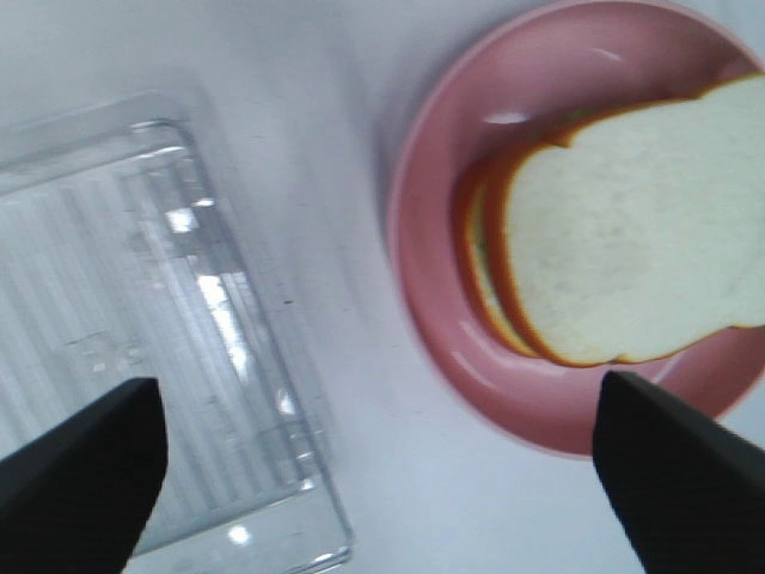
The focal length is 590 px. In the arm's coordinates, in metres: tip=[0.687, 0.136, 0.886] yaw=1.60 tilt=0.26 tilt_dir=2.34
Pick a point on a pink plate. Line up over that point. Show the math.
Pink plate: pixel (429, 262)
Where the gripper would land: (309, 266)
Offset right in the image ≈ 0.055 m
Offset up in the image ≈ 0.002 m
Image right, in the arm's axes = (cos(yaw), sin(yaw)) = (cos(1.60), sin(1.60)) = (-0.029, 1.000)
Image up, in the arm's axes = (-sin(yaw), cos(yaw)) = (-1.000, -0.029)
Move = offset right × image right + offset up × image up = 0.055 × (-0.029, 1.000) + 0.002 × (-1.000, -0.029) = (-0.004, 0.055) m
New position = tip + move = (0.687, 0.136) + (-0.004, 0.055) = (0.683, 0.191) m
Distance to move = √((-0.004)² + 0.055²) = 0.055 m
Lined up before moving (within 0.02 m)? 0.055 ≥ 0.02, so no
